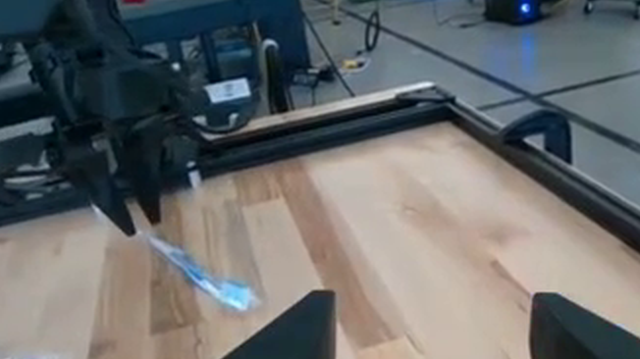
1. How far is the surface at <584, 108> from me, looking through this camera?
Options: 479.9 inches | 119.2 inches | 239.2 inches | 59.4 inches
119.2 inches
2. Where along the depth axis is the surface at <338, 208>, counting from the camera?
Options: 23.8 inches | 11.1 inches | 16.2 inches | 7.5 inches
23.8 inches
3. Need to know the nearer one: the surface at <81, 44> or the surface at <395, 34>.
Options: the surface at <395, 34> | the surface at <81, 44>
the surface at <81, 44>
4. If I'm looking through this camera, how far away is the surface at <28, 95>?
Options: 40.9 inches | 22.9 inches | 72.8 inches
40.9 inches
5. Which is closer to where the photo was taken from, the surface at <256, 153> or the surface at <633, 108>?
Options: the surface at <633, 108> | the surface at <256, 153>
the surface at <256, 153>
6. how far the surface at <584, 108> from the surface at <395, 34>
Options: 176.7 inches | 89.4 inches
89.4 inches
